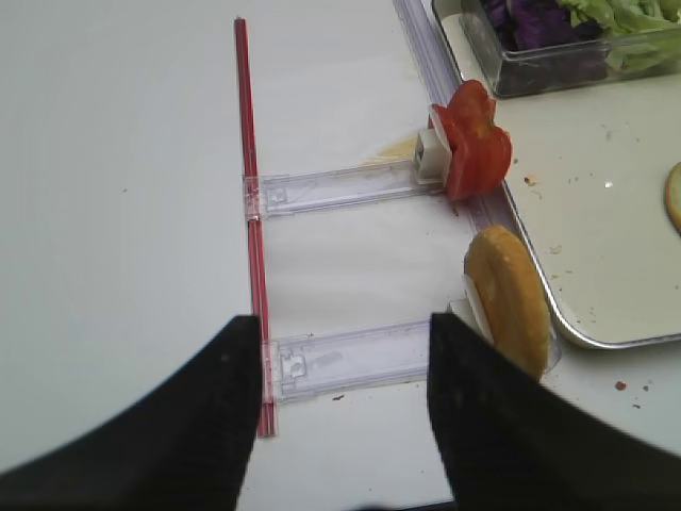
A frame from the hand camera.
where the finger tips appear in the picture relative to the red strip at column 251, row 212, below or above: below
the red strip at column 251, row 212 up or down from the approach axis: down
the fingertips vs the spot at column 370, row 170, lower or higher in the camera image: lower
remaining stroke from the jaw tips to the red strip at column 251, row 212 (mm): 275
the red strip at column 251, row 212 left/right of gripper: left
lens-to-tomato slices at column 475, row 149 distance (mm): 358
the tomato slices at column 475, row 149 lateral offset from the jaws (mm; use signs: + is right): 93
